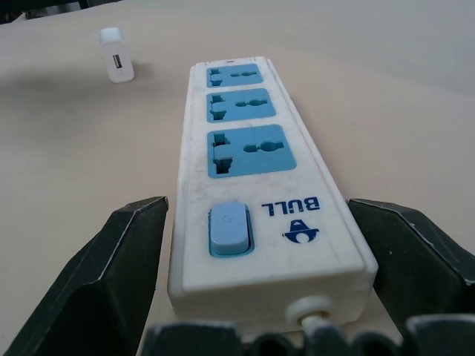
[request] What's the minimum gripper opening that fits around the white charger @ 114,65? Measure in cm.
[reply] 1.9 centimetres
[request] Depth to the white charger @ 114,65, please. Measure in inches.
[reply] 9.4 inches
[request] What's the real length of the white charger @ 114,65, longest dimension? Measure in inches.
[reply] 1.8 inches
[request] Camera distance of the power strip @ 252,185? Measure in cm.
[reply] 9.6 centimetres
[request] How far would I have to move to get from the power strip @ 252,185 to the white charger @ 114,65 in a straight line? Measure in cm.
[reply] 20.1 centimetres
